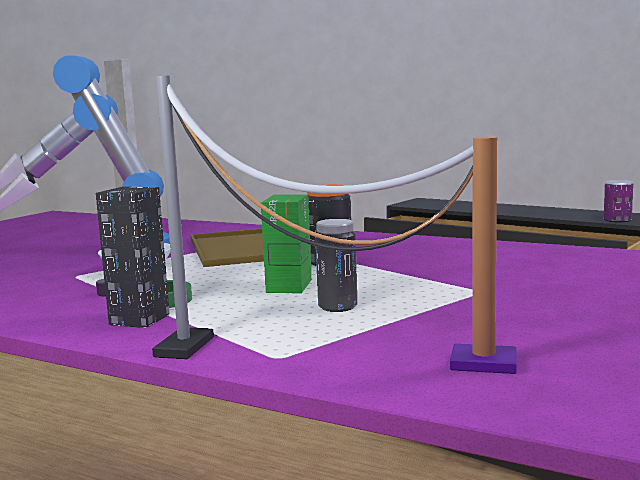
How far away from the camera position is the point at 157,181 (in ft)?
5.328

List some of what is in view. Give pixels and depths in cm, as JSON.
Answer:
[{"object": "tray", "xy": [229, 247], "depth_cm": 165.8}, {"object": "jar", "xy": [336, 267], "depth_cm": 113.6}]

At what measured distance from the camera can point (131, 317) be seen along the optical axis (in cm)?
111.9

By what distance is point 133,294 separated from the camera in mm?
1109

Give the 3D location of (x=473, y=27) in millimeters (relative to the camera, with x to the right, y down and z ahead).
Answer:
(844, -1168, 4074)

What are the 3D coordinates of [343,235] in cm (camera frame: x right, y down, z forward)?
(3.6, -0.7, 113.1)

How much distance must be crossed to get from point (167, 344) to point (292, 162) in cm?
317.2

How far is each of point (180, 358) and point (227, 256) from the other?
1.969 ft

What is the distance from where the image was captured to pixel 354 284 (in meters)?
1.156

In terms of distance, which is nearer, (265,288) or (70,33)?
(265,288)

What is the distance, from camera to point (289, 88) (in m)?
4.035

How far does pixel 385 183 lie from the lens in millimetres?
902

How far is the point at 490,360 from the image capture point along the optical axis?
89.1 centimetres

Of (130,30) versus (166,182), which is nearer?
(166,182)

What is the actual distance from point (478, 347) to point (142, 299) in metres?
0.502

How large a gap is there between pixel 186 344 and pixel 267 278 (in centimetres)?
30.6

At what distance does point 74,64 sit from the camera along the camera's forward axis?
1.544m

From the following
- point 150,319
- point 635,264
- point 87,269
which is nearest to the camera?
point 150,319
